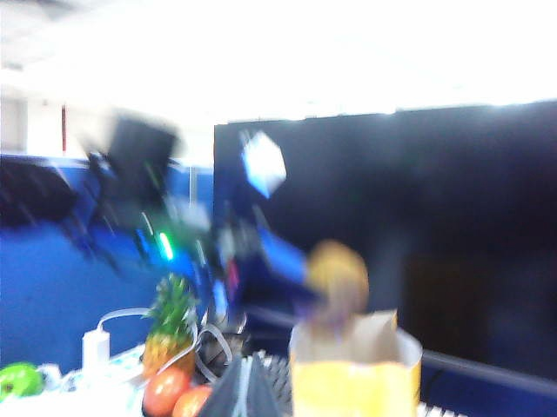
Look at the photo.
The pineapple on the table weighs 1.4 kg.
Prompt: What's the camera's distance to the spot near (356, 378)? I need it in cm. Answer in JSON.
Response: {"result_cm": 31.9}

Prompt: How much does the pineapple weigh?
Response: 1.4 kg

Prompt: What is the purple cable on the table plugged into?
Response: The cable is white, not purple; it runs to a white plug-like block

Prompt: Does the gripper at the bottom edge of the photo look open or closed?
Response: It looks closed

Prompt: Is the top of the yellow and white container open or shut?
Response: Open

